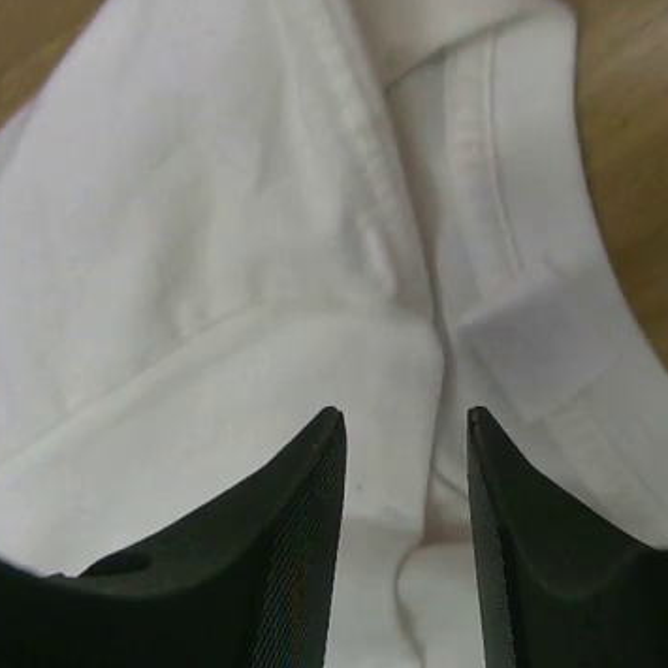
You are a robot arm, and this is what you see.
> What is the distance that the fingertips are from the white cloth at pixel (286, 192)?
About 5.7 cm.
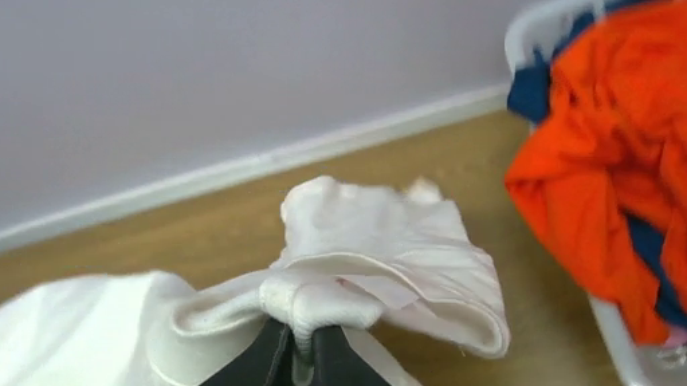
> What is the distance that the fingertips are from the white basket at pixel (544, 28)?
About 41.2 cm.
